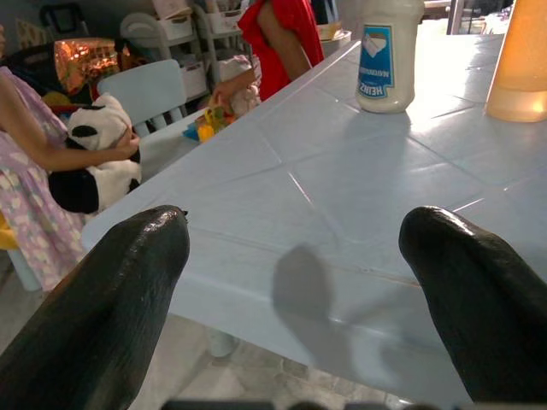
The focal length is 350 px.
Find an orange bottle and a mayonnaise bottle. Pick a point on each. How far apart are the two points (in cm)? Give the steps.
Orange bottle: at (517, 97), depth ≈ 30.2 cm
Mayonnaise bottle: at (391, 20), depth ≈ 31.1 cm
Difference in the image plane ≈ 12.9 cm
Depth difference = 31.1 - 30.2 = 0.9 cm
Distance = √(difference in the image plane² + depth difference²) = √(12.9² + 0.9²) = 12.9 cm
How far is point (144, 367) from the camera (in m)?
0.075
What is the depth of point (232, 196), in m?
0.245
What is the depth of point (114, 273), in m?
0.064
